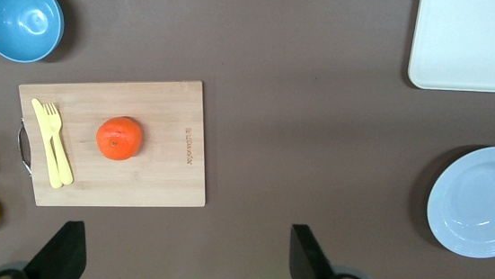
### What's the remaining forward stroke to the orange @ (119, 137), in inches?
approximately 16.3 in

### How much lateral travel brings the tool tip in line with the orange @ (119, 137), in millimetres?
left: 142 mm

